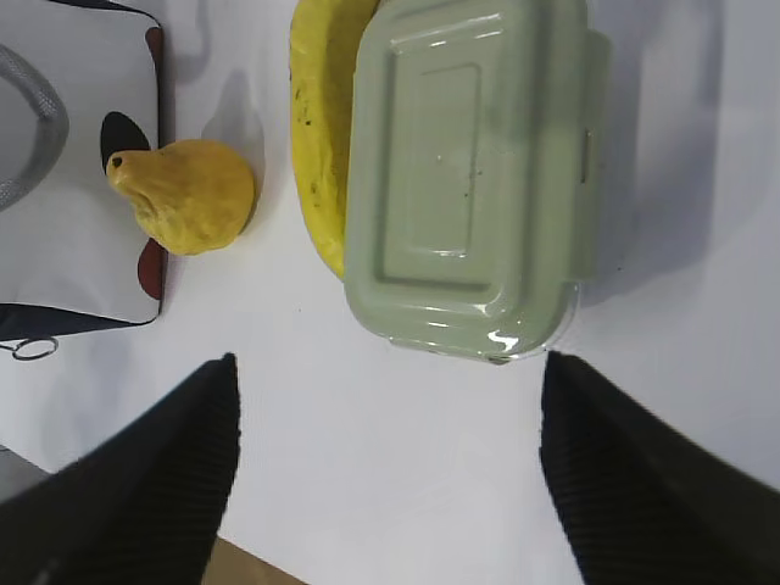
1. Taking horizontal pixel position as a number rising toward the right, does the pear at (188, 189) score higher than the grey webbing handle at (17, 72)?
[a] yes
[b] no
a
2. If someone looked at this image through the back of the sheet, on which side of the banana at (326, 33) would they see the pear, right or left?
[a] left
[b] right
b
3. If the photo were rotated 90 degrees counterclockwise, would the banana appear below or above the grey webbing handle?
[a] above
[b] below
a
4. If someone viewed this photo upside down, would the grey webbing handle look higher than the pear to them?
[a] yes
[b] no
b
